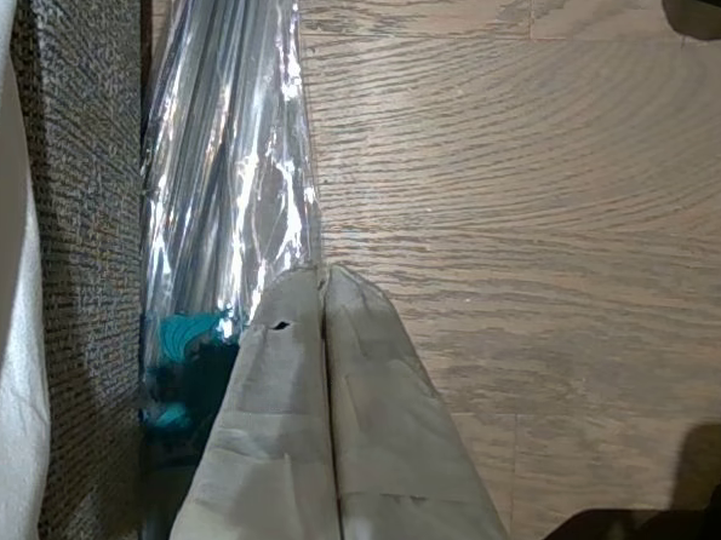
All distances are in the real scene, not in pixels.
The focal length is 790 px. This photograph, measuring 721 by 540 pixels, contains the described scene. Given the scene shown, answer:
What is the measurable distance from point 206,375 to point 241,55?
0.212 metres

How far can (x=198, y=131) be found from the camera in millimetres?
497

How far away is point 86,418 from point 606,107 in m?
0.430

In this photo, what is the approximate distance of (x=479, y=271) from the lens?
0.567 meters

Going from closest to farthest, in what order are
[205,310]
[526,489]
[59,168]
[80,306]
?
[59,168], [80,306], [205,310], [526,489]

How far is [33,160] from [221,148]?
263 mm

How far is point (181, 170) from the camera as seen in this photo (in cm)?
48.9

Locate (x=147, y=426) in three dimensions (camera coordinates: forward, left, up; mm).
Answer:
(452, 129, -94)

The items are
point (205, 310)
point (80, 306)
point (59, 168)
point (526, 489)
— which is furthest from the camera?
point (526, 489)

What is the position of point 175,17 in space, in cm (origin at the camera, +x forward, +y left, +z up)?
(52.3, 12.5, 16.9)

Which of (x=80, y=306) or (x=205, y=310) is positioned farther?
(x=205, y=310)

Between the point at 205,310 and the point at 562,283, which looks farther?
the point at 562,283

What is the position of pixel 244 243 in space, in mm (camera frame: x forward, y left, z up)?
(479, 73, 16)

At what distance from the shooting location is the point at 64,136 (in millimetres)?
261

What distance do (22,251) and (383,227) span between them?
14.55 inches

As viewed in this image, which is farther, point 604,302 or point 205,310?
point 604,302

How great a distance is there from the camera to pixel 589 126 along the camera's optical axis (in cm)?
57.6

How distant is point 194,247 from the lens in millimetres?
473

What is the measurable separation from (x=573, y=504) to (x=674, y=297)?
16.3cm

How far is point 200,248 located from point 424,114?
191mm

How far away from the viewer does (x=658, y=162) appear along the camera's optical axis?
582 millimetres

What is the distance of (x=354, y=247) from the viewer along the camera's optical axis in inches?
21.90

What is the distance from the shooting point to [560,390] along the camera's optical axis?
0.574 metres
